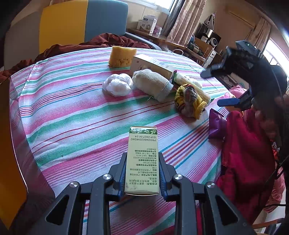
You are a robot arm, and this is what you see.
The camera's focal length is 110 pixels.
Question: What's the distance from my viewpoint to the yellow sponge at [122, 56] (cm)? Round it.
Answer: about 24cm

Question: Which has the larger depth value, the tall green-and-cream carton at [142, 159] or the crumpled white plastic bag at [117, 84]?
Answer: the crumpled white plastic bag

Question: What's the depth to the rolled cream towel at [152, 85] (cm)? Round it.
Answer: about 19cm

